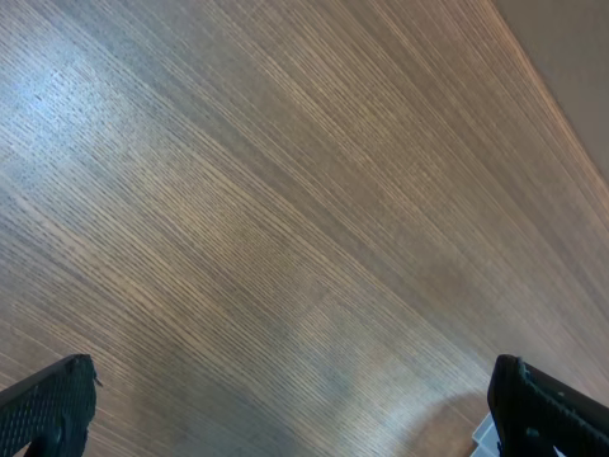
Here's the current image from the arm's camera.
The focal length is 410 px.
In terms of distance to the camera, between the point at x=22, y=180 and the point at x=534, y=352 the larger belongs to the point at x=534, y=352.
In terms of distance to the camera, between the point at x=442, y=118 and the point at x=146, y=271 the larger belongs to the point at x=442, y=118.
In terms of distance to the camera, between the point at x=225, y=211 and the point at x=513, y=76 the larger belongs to the point at x=513, y=76.
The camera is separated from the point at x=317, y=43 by 30.2 cm.
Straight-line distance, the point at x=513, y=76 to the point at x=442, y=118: 8.7 cm.
